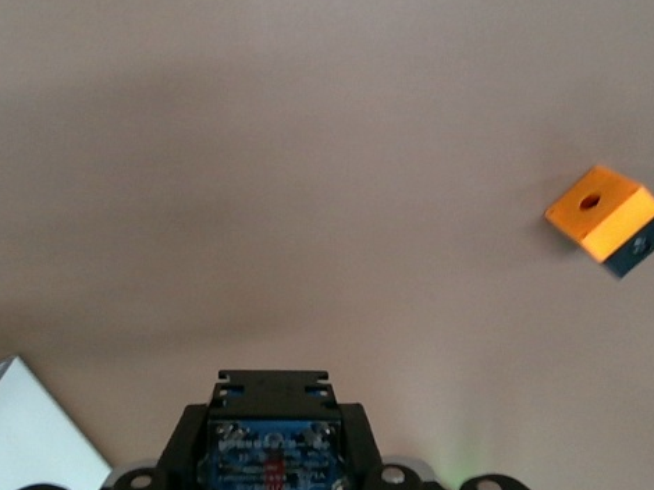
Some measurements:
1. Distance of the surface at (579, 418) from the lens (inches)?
27.6 in
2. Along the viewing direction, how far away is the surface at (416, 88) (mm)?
504 mm
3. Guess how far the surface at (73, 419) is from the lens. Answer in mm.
620 mm
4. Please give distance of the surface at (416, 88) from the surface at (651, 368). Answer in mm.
471 mm
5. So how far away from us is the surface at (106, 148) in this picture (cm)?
49.7 cm
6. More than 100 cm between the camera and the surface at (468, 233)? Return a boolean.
False
